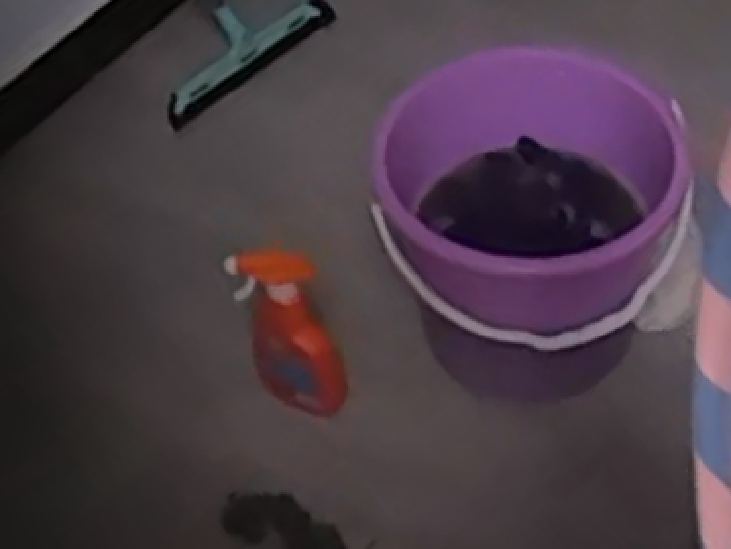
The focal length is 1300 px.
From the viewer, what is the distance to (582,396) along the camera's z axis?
4.868 feet

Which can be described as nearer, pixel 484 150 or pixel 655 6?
pixel 484 150

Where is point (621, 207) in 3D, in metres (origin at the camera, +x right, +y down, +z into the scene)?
(0.292, -0.076, 1.457)

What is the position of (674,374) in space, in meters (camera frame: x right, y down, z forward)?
(0.359, 0.118, 1.487)

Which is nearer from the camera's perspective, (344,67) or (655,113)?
(655,113)

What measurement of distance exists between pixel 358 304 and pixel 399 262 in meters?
0.343

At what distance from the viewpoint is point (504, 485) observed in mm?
1427

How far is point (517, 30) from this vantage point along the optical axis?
6.475 ft

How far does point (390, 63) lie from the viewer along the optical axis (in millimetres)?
1885

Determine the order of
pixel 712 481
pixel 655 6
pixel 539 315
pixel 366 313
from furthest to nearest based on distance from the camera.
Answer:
pixel 655 6 → pixel 366 313 → pixel 539 315 → pixel 712 481

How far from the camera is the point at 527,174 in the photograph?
60.14 inches

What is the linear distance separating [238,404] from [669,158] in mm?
571

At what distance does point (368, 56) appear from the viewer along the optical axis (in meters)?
1.862

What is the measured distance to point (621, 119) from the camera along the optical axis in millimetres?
1378

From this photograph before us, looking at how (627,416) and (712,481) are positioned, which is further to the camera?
(627,416)

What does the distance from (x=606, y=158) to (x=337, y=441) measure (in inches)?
17.22

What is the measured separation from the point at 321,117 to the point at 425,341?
41.0 centimetres

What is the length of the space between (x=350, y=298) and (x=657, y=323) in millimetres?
383

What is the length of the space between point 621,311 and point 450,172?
0.268 m

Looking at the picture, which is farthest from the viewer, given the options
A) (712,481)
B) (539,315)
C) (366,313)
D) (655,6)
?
(655,6)

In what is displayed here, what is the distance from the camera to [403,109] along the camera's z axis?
4.540ft

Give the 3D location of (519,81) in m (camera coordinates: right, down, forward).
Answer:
(0.168, -0.210, 1.402)

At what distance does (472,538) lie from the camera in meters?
1.401
